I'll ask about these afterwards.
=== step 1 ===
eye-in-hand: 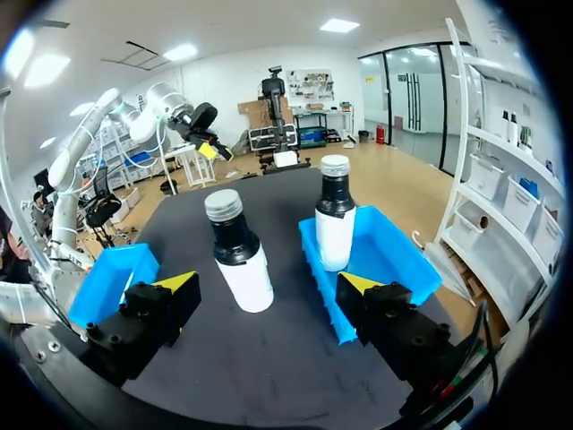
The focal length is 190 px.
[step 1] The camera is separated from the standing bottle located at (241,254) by 21 cm.
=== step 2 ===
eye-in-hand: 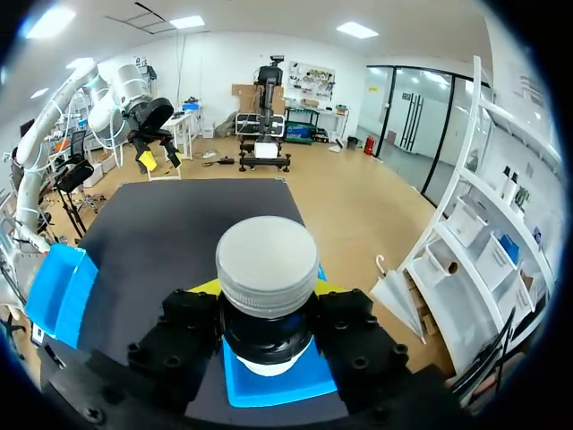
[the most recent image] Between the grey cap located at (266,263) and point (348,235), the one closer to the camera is the grey cap located at (266,263).
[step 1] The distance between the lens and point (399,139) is 319 cm.
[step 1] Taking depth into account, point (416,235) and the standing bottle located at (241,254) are 169 cm apart.
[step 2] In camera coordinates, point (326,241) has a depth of 158 cm.
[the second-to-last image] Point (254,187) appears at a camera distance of 68 cm.
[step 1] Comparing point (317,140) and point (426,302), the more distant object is point (317,140).
